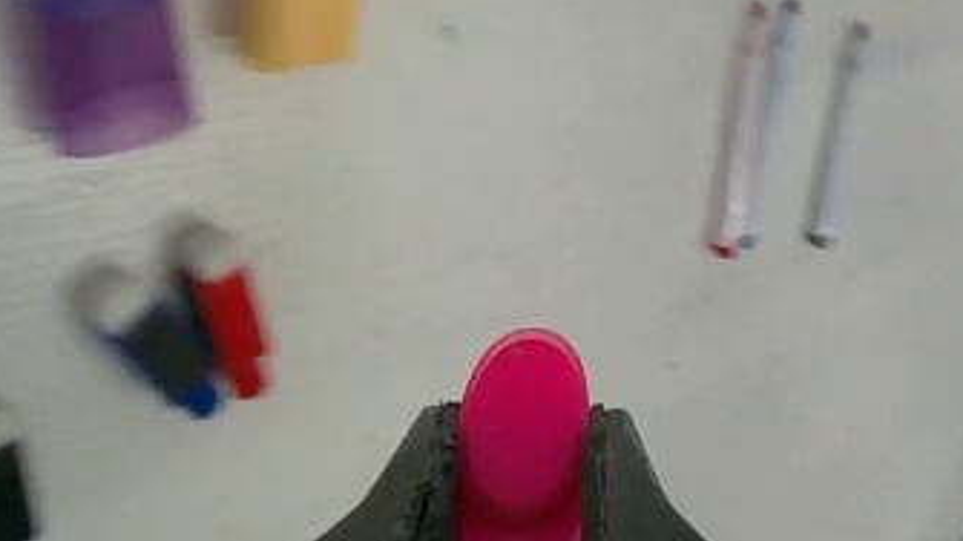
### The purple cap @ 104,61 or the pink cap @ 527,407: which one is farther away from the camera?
The purple cap

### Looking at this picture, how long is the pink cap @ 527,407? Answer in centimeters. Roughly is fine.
2 cm

